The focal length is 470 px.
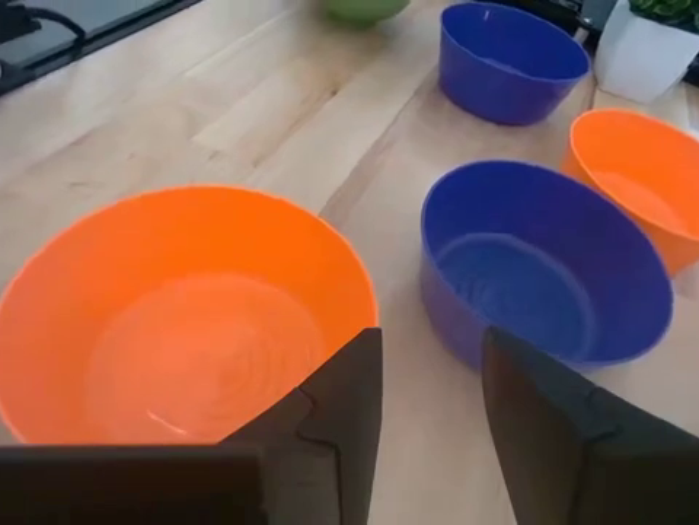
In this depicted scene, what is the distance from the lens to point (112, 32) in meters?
0.348

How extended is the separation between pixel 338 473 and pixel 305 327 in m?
0.152

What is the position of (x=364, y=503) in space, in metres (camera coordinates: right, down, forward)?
(0.003, 0.040, 0.078)

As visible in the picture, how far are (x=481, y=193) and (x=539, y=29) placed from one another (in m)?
0.221

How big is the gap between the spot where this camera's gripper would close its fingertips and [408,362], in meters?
0.105

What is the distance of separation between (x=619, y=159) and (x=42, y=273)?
33.7cm

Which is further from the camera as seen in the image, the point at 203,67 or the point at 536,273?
the point at 203,67

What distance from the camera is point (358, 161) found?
0.971 feet

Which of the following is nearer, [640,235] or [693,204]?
[640,235]

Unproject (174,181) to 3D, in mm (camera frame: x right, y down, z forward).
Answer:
(-93, -43, 261)

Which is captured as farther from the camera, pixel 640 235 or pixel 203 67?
pixel 203 67

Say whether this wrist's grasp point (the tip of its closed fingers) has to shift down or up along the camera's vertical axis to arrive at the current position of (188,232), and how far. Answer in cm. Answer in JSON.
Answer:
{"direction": "up", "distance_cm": 3.2}

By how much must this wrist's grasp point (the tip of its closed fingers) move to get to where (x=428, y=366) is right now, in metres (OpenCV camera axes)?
(0.015, 0.027, 0.102)

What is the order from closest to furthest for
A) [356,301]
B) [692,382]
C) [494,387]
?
[494,387]
[356,301]
[692,382]

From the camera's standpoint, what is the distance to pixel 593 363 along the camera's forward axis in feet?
0.603

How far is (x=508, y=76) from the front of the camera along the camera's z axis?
315 millimetres

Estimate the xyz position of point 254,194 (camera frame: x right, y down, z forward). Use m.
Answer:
(-0.038, -0.027, 0.196)

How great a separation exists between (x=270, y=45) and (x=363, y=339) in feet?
1.103

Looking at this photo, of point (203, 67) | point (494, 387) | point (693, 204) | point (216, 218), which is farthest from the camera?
point (203, 67)

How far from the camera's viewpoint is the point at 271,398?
0.188m

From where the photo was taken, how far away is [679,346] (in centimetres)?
23.6

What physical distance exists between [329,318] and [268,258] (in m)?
0.039

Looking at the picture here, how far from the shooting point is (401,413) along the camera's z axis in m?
0.193

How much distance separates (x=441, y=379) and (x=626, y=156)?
226 millimetres

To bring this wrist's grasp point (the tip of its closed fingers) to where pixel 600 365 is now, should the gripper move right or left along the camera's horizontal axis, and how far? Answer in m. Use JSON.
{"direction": "right", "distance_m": 0.081}

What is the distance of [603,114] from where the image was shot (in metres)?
0.294

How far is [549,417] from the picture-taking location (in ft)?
0.224
